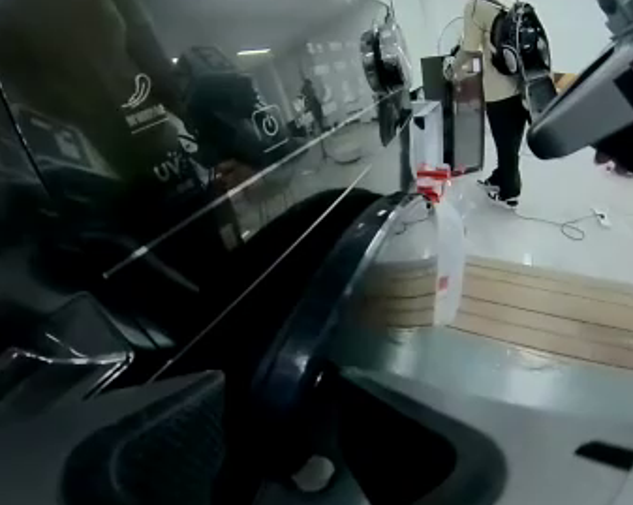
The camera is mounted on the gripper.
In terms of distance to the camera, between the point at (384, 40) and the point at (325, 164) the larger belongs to the point at (384, 40).
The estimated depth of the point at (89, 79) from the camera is 5.6 centimetres.
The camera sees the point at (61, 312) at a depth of 6.4 centimetres.
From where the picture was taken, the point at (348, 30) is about 16.9 centimetres away.
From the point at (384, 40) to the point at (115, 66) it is 23.0 centimetres.
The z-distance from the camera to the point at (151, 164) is 7.9 centimetres.
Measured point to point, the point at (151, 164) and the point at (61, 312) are 5.4 centimetres apart.
